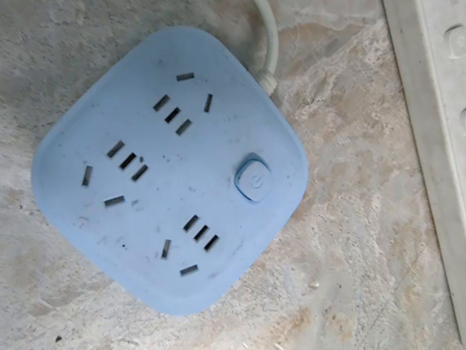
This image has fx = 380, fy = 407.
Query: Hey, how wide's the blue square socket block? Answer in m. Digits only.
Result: 0.097
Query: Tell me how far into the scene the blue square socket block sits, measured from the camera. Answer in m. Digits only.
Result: 0.158
